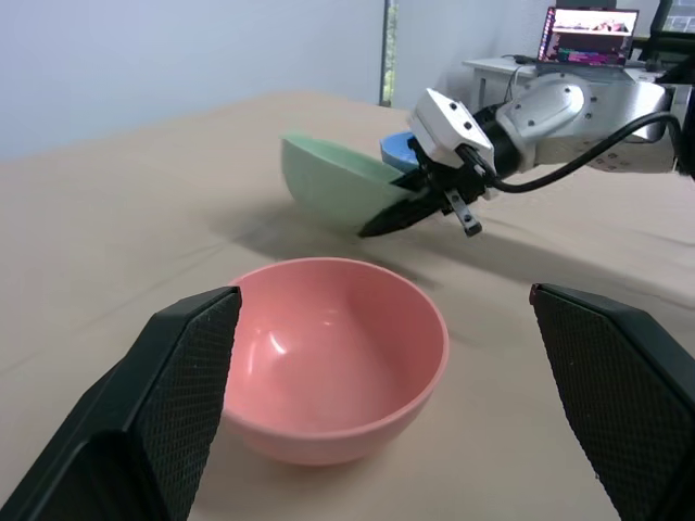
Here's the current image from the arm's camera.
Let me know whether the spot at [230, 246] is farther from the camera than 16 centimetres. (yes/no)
Yes.
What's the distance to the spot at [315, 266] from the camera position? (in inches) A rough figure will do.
The spot at [315, 266] sits about 11 inches away.
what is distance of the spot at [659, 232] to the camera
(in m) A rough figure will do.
It's about 0.44 metres away.
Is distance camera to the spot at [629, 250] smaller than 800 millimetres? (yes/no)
Yes.
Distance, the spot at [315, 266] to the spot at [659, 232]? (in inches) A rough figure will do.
Roughly 15 inches in a straight line.
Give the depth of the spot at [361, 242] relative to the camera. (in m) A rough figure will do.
Approximately 0.41 metres.
